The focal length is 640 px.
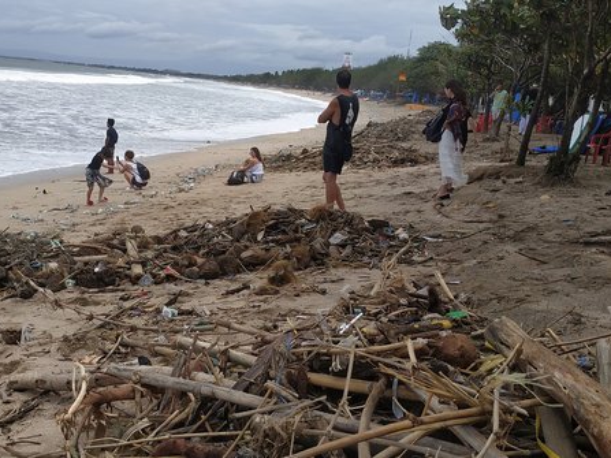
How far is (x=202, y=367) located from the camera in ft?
8.97

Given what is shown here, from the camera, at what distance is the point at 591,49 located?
8.08m

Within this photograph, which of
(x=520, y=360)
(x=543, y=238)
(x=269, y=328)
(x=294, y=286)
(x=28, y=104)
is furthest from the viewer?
(x=28, y=104)

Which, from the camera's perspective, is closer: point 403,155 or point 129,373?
point 129,373

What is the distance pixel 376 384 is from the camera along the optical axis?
2358 millimetres

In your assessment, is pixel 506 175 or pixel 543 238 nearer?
pixel 543 238

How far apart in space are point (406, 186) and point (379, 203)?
1523mm

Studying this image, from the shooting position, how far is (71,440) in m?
2.47

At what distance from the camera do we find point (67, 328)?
170 inches

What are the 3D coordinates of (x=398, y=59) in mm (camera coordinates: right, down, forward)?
(11366, -20880, 79702)

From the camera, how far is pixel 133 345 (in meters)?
3.62

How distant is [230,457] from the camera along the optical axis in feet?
7.16

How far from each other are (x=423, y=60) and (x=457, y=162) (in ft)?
154

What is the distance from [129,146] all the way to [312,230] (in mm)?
12847

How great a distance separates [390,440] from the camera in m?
2.07

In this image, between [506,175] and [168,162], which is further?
[168,162]

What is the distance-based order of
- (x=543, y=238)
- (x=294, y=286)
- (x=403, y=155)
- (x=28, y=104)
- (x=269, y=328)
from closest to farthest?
1. (x=269, y=328)
2. (x=294, y=286)
3. (x=543, y=238)
4. (x=403, y=155)
5. (x=28, y=104)

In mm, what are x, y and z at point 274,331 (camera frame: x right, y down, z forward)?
(-179, 579, 3603)

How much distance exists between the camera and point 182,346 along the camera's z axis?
3.14 metres

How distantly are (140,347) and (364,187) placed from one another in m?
7.42

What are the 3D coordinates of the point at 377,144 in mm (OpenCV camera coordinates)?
(1918, -2264, 17235)

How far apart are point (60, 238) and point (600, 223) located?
19.0ft

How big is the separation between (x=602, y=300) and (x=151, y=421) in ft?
10.1
